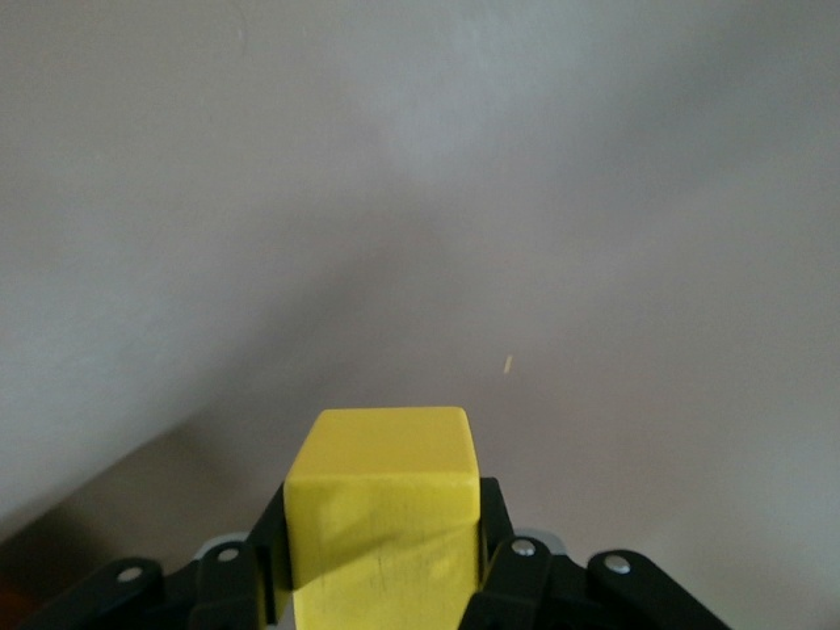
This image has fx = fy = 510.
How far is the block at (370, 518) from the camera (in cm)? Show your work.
Real size ~ 5.0 cm
Edges: (286, 518), (478, 518)
Size in the image = 478 - 286 = 192 px
Depth = focal length * real size / size in the image = 510 * 5.0 / 192 = 13.3 cm
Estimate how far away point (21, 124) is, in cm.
34.1
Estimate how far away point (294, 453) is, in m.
0.42
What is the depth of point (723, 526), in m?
0.46
